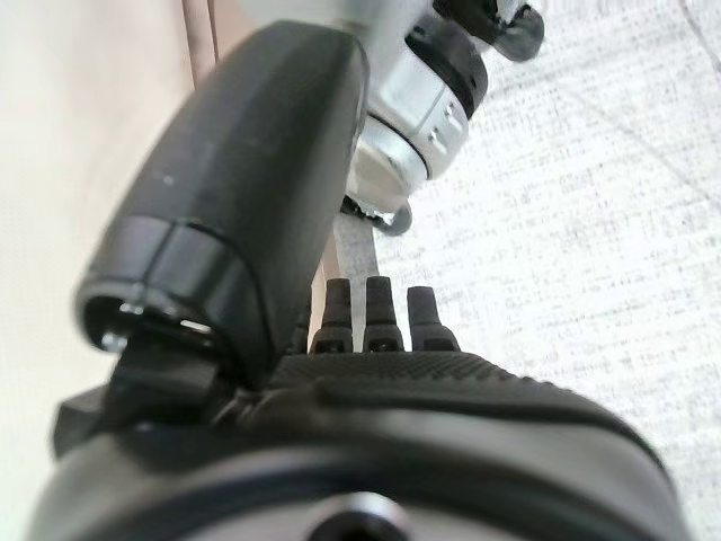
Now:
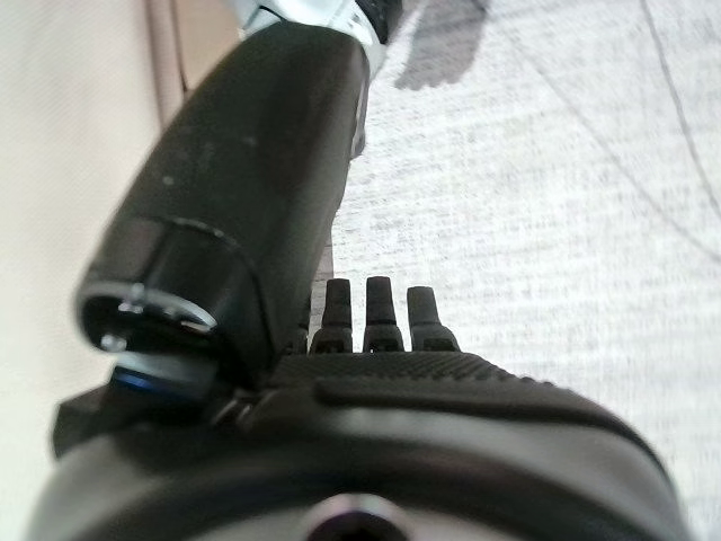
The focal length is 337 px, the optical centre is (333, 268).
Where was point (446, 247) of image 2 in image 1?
[519, 316]
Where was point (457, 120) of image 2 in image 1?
[507, 183]
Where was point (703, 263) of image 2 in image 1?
out of view
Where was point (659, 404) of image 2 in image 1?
out of view
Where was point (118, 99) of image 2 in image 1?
hidden
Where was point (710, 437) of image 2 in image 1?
out of view
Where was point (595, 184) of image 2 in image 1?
[680, 230]
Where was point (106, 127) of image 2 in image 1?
hidden
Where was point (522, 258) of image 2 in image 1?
[612, 321]
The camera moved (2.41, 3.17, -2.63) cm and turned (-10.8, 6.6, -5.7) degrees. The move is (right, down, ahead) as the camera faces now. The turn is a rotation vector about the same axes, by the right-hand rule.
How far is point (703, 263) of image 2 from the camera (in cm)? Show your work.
Match in image 1: out of view, so can't triangulate
Estimated depth ≈ 52.9 cm
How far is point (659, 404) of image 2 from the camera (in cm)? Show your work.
Match in image 1: out of view, so can't triangulate
Estimated depth ≈ 58.8 cm
